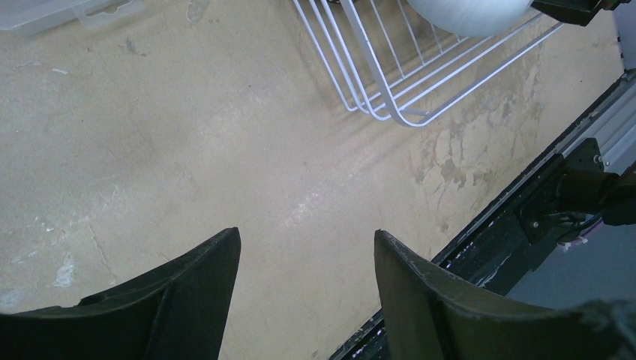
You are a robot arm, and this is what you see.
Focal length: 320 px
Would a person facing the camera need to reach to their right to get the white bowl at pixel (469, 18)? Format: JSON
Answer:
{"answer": "no"}
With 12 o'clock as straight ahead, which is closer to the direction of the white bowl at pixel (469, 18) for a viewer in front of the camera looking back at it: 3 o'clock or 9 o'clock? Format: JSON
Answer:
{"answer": "9 o'clock"}
